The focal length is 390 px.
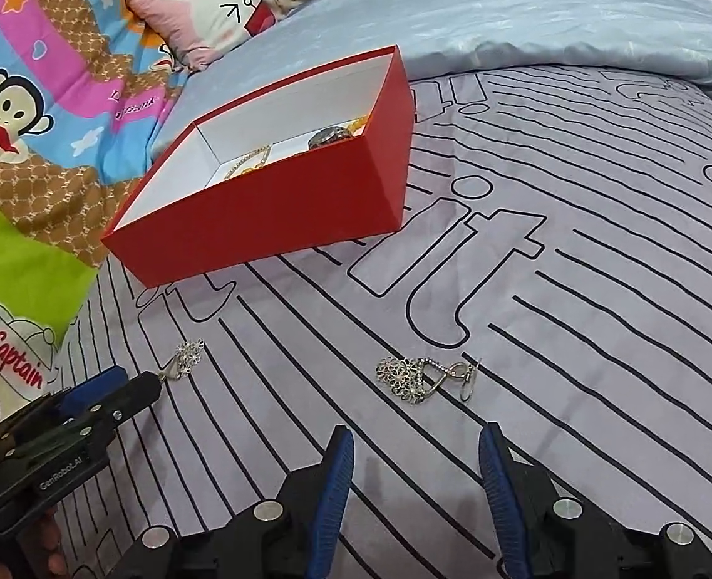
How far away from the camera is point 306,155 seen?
7.42 inches

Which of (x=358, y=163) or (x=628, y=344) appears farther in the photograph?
(x=358, y=163)

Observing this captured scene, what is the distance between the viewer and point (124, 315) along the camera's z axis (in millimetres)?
294

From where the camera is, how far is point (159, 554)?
2.31 inches

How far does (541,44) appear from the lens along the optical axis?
0.31 meters

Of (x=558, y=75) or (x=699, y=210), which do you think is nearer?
(x=699, y=210)

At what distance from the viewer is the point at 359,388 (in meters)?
0.17

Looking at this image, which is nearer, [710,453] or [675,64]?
[710,453]

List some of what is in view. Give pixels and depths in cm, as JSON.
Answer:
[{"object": "box", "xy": [263, 208], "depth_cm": 22.1}]

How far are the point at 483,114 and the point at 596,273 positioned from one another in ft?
0.60

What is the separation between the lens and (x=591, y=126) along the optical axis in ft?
0.77

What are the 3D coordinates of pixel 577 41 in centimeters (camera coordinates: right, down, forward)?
(21.1, -27.1, 29.4)

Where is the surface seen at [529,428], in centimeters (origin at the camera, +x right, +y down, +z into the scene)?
(6.6, 5.3, 13.1)

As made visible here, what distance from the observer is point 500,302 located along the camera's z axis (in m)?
0.17

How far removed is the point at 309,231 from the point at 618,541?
8.45 inches

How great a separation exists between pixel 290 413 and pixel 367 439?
4.3 cm

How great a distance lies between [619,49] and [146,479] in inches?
21.14

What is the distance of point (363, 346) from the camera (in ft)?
0.61
